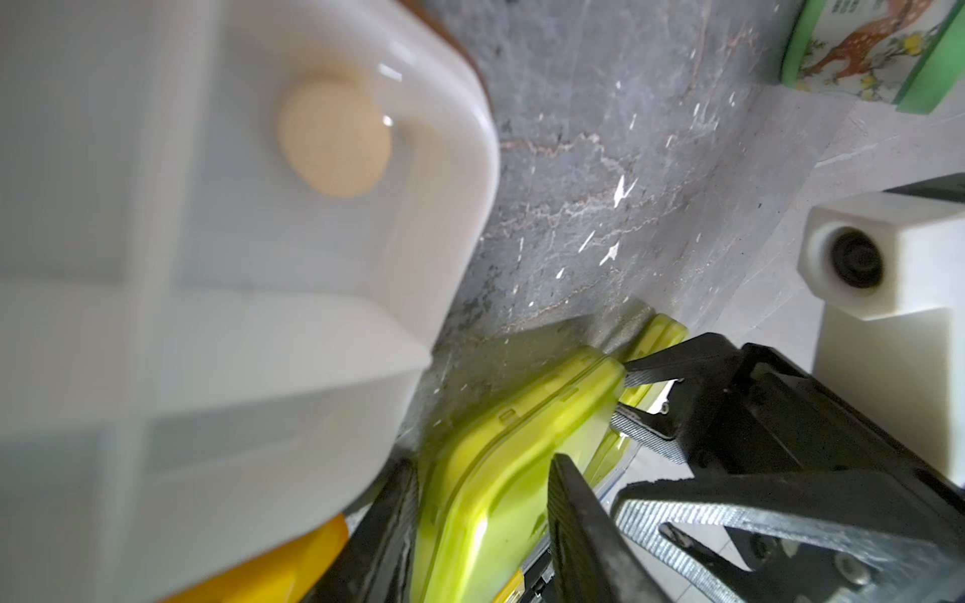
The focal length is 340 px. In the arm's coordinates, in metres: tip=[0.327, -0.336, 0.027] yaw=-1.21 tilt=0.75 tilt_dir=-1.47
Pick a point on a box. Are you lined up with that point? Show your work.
Box: at (485, 496)
Spot straight below the gripper: (481, 479)
Gap right in the picture ~ -0.004 m
Gap up in the picture ~ 0.008 m, after correcting for the viewing angle (in raw pixels, the point is below the landing spot)
Picture right, in the arm's axes = (cos(yaw), sin(yaw)) = (cos(-1.21), sin(-1.21)) = (0.353, -0.936)
Picture up, in the arm's axes = (-sin(yaw), cos(yaw)) = (0.936, 0.353)
Move = gap right * picture right + gap up * picture up = -0.004 * (0.353, -0.936) + 0.008 * (0.936, 0.353) = (0.006, 0.007) m
Target = tip + move = (0.327, -0.336) + (0.006, 0.007) = (0.333, -0.329) m
Distance to move = sqrt(0.006**2 + 0.007**2) = 0.009 m
Lined up (within 0.02 m)? 0.009 < 0.02, so yes
